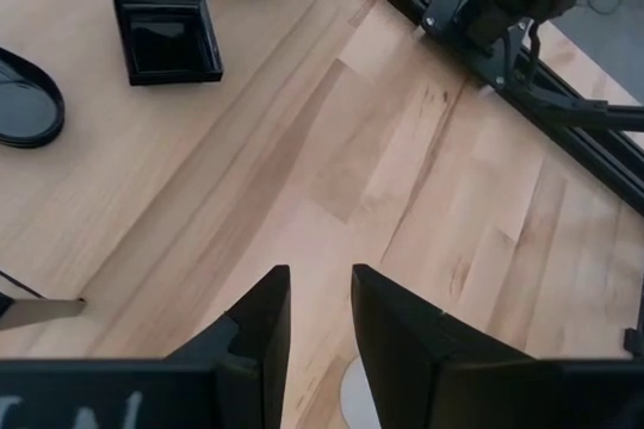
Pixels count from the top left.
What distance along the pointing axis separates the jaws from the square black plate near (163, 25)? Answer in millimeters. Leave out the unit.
202

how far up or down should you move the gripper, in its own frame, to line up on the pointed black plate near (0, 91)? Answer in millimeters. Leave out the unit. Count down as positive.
-49

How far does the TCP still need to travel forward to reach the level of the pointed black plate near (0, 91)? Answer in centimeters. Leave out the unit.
13.7

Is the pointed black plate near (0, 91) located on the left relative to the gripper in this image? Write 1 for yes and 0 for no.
1

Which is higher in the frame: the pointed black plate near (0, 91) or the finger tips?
the pointed black plate near (0, 91)

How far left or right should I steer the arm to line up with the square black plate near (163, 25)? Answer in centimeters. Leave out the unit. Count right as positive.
-9.8

